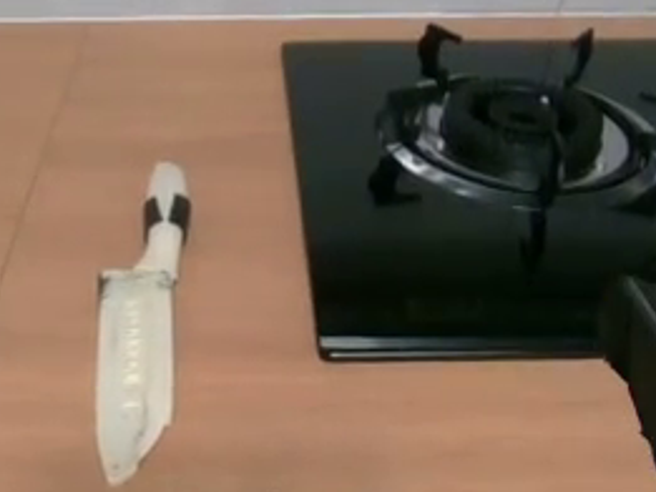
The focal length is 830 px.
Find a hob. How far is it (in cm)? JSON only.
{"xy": [644, 192], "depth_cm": 56.9}
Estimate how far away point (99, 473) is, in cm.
40.0
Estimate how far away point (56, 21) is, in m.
0.81
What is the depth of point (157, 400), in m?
0.42
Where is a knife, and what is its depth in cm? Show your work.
Pixel: (136, 355)
Edge pixels: (98, 320), (175, 326)
Apparent size = sqrt((175 - 98)**2 + (326 - 320)**2) = 77 px
Physical size ~ 4.4 cm
Depth = focal length * physical size / apparent size = 830 * 4.4 / 77 = 47.4 cm
